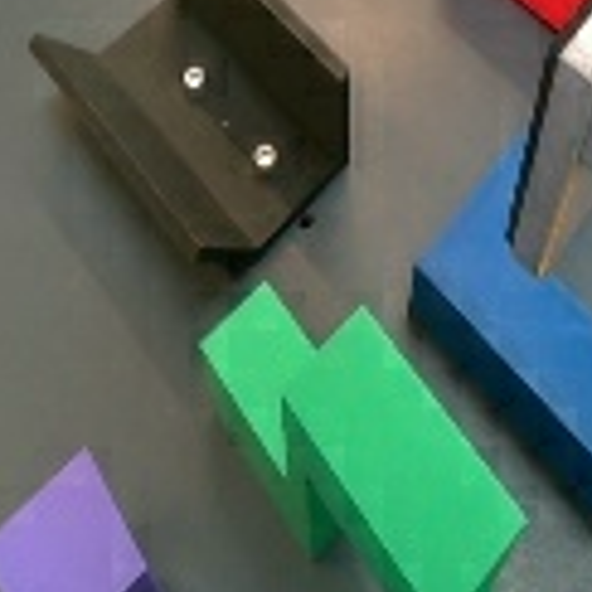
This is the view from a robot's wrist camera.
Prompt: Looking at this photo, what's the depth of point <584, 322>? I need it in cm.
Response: Depth: 28.3 centimetres.

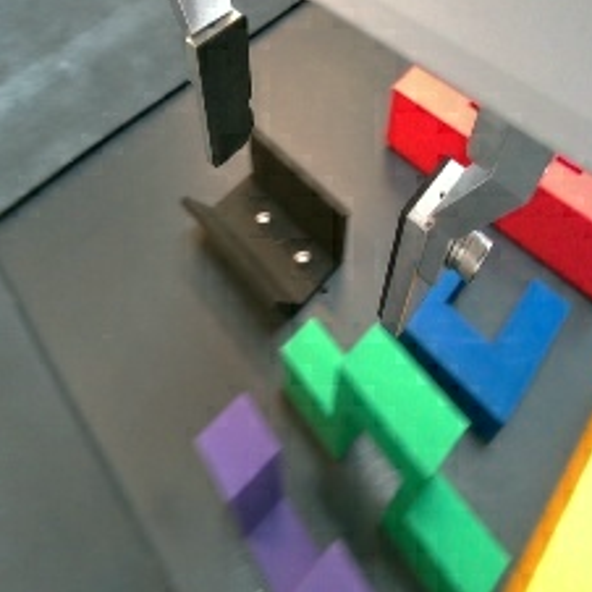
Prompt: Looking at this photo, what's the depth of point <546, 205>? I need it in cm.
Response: Depth: 34.2 centimetres.

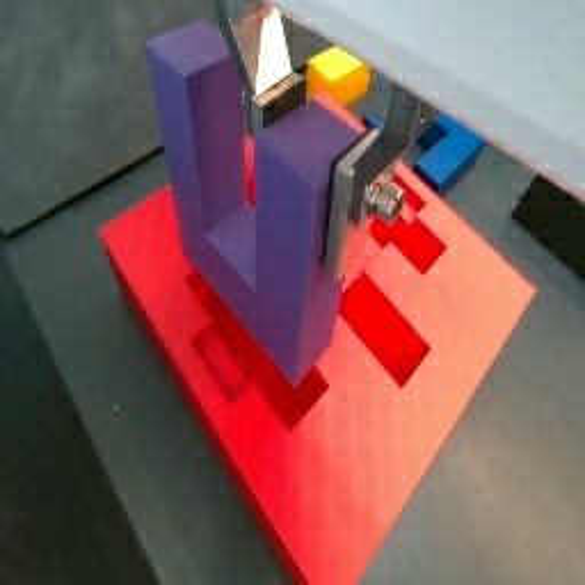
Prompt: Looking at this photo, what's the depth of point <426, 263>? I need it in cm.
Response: Depth: 30.0 centimetres.

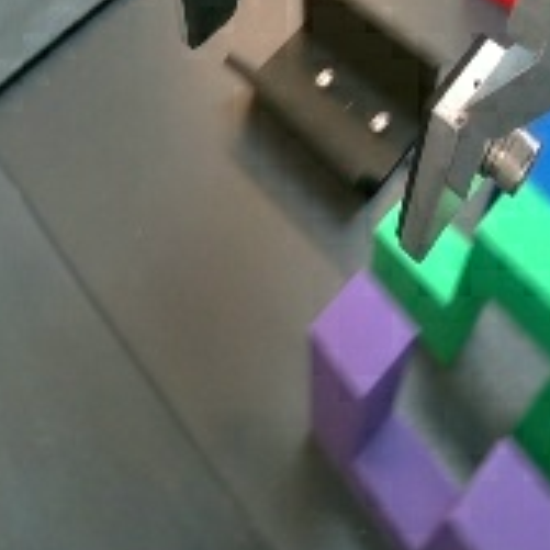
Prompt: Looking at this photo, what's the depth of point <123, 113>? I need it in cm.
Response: Depth: 39.1 centimetres.

